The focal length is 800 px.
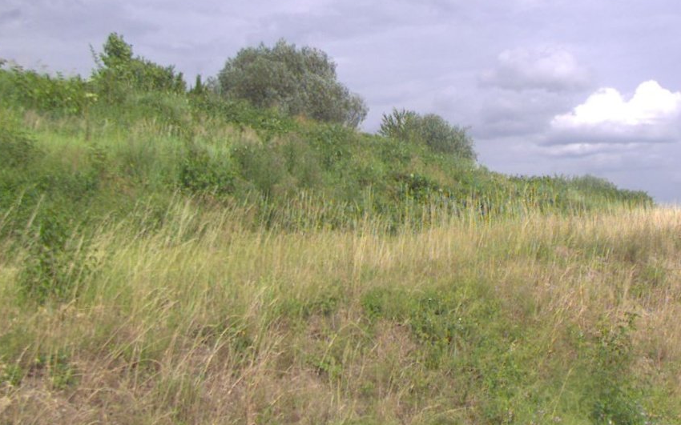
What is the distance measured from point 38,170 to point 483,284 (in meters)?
7.33

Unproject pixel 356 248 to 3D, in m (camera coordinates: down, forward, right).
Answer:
(0.44, 9.99, 0.21)

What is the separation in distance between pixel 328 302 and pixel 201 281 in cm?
130

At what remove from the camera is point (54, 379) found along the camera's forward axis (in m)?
5.45

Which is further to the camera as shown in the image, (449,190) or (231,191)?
(449,190)

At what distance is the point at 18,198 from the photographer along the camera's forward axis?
38.3 feet

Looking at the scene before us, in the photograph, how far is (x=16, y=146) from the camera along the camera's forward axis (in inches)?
490

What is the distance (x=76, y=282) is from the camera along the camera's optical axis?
6.71 metres

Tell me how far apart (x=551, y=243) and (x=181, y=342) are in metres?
7.77

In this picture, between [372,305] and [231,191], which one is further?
[231,191]

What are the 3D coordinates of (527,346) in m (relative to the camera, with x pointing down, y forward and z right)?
(1.34, 8.08, 1.95)

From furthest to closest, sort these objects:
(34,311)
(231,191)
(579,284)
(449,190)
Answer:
1. (449,190)
2. (231,191)
3. (579,284)
4. (34,311)

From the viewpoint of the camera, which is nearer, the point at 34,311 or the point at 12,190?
the point at 34,311

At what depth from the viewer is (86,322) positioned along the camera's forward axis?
6.16m

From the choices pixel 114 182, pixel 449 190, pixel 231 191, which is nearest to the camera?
pixel 114 182

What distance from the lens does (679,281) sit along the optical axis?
12.1 meters

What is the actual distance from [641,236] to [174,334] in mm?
9549

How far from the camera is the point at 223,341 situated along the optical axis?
637cm

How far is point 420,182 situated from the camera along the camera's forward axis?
65.9ft

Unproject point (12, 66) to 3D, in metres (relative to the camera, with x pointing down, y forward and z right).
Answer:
(-3.14, 18.70, -7.31)

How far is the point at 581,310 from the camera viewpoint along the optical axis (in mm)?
9701

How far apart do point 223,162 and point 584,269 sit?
801cm

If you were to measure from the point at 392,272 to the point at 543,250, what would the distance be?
402 cm
